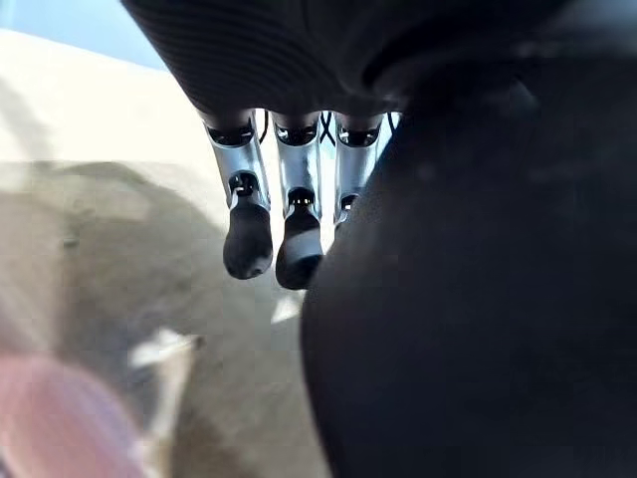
Does the point at <413, 246> or the point at <60, 373> sit farther from the camera? Answer in a sentence. Answer: The point at <60, 373> is further.
In this picture, how far from the camera is the point at <566, 336> (centimeters)? Answer in a sentence. Answer: I'd say 4.8 centimeters.
Which is closer to the camera if you compare the point at <244, 90> and the point at <221, 133>? Answer in a sentence. Answer: I'd say the point at <244, 90>.
From the point at <244, 90>, how far is the point at <221, 133> (centimeters)? Answer in a sentence. Answer: The distance is about 3.8 centimeters.
What is the depth value of the point at <442, 207> (centimeters)? Answer in a sentence. Answer: Its depth is about 6.2 centimeters.
